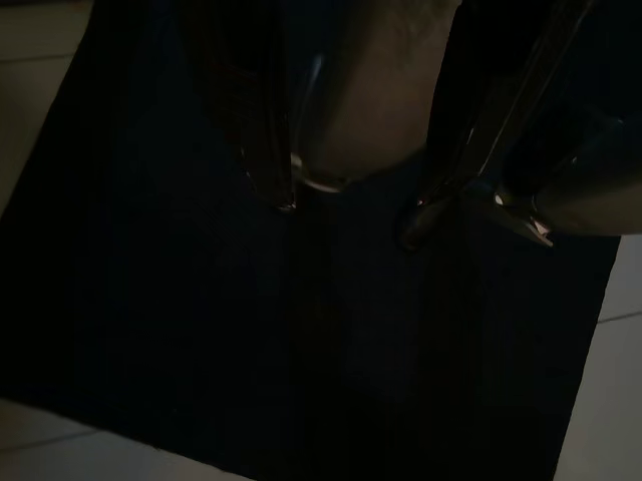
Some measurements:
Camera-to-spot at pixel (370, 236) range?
around 61.9 centimeters
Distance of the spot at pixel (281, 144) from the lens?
around 8.3 centimeters
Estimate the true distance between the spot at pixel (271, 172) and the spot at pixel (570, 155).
around 29.1 centimeters
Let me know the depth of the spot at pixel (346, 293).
around 61.9 centimeters
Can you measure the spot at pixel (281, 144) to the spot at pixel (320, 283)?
around 54.0 centimeters
